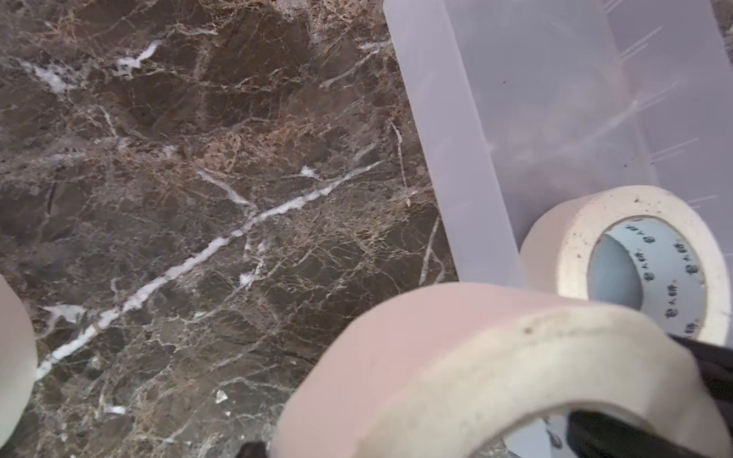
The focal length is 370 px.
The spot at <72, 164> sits 189 millimetres from the camera.
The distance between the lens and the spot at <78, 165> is 190 millimetres.
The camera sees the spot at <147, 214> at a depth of 196 millimetres.
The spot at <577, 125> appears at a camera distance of 280 millimetres.
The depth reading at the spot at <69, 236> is 183 millimetres.
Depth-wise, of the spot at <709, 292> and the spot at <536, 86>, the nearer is the spot at <709, 292>.
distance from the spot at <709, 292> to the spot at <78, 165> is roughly 365 millimetres
